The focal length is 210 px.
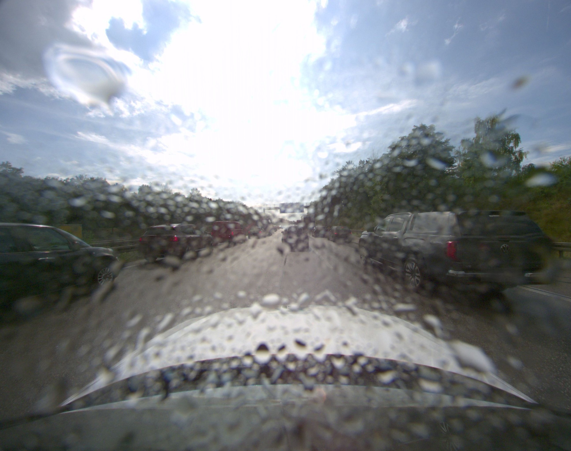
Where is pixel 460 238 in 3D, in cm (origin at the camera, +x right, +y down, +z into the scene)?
(295, 25, 369)

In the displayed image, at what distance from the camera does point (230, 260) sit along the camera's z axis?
9539mm

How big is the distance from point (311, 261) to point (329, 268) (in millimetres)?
1637

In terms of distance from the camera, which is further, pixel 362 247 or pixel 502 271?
pixel 362 247

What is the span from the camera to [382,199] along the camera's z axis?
91.7 ft

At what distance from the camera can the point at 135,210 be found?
79090 millimetres

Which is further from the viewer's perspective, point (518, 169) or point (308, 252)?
point (518, 169)

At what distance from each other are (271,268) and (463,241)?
216 inches

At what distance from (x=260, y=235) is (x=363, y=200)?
24149 millimetres

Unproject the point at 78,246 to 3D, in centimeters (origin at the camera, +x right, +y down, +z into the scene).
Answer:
(-465, 47, 470)

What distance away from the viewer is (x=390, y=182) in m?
26.3

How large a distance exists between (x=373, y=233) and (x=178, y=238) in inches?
304

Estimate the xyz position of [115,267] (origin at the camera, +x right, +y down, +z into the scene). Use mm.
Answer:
(-4549, 1102, 5585)

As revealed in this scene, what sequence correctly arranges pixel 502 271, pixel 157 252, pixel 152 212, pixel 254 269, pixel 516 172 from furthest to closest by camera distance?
pixel 152 212 → pixel 516 172 → pixel 157 252 → pixel 254 269 → pixel 502 271

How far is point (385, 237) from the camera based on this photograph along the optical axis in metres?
6.23

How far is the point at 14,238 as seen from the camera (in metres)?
3.80

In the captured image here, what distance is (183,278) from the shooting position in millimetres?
6312

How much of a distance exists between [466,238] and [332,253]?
7.64m

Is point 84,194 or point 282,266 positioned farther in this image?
point 84,194

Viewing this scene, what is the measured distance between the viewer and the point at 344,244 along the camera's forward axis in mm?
16559

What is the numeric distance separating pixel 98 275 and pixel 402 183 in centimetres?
2857

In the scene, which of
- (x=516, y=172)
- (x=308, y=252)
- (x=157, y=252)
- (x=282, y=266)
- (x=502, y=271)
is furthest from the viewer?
(x=516, y=172)

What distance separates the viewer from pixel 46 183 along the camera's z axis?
51.3m
